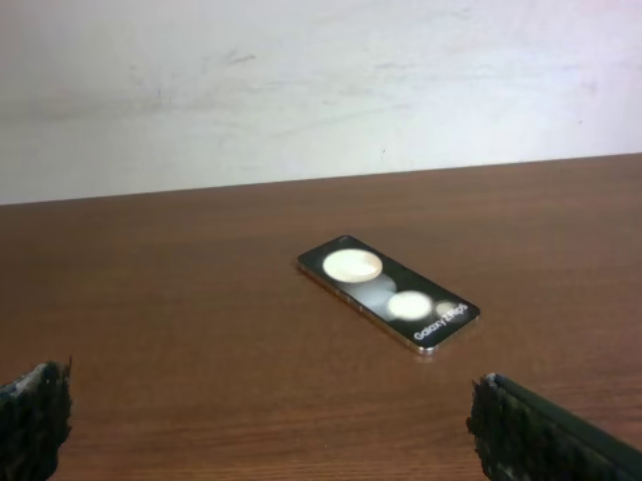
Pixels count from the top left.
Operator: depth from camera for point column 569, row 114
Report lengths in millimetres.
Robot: Somewhere near 610 mm.
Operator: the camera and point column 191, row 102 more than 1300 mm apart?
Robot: No.
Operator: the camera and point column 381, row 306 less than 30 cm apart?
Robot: No.
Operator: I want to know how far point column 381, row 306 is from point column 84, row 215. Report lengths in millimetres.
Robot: Looks like 420 mm.
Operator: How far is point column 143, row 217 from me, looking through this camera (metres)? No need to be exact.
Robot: Somewhere near 0.55 m.
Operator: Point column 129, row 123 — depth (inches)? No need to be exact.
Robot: Its depth is about 22 in.
